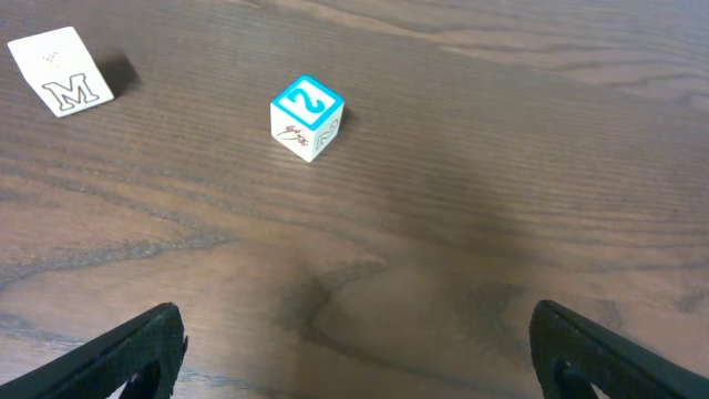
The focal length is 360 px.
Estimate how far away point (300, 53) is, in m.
0.252
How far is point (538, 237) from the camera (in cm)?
21.7
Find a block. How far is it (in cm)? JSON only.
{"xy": [52, 57], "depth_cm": 18.1}
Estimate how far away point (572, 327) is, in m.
0.076
